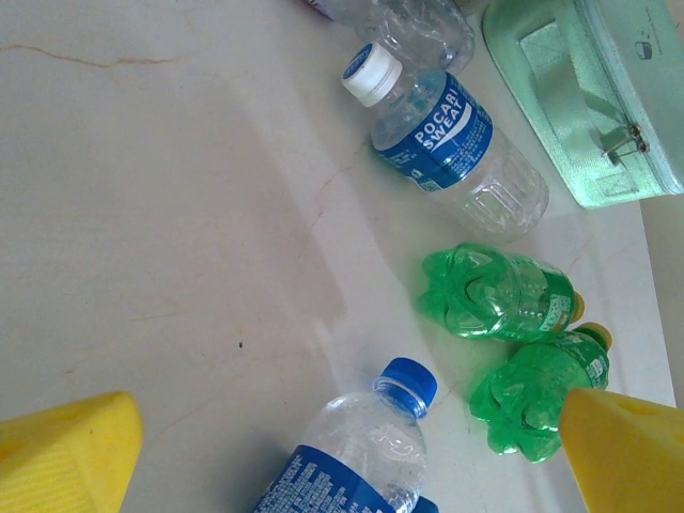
For the fingers to line up with the Pocari Sweat bottle at (433, 133), the hand should shift 0.048 metres to the right.
Along the tool axis, the Pocari Sweat bottle at (433, 133) sits beyond the tool tip by 0.173 metres.
